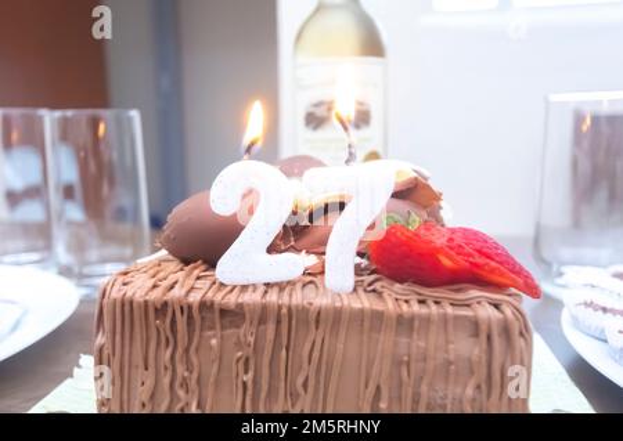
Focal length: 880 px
Question: Can you tell how far the white numeral candle at (258, 227) is from the camera? No need to be exact.
Answer: Looks like 32 cm.

Question: Can you tell how far the red strawberry at (447, 257) is from the camera? No need to be exact.
Answer: Looks like 31 cm.

Question: Can you tell how far the birthday cake at (319, 326) is from the camera? No need to be exact.
Answer: Looks like 30 cm.

Question: What does the birthday cake at (319, 326) measure lengthwise? No need to be exact.
Answer: It measures roughly 16 cm.

Question: I'm curious how long the red strawberry at (447, 257) is. No need to be exact.
Answer: Probably 6 cm.

